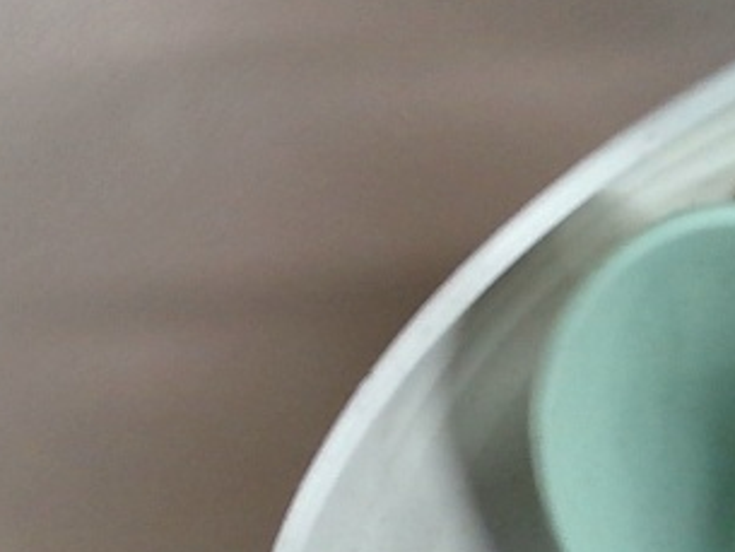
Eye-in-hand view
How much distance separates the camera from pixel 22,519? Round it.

12 in

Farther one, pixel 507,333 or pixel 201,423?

pixel 201,423

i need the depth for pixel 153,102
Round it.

10 in

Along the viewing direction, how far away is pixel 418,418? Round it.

5 in

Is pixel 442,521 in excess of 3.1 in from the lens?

yes

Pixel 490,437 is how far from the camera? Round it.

6 in

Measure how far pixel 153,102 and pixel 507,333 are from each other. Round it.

6 in

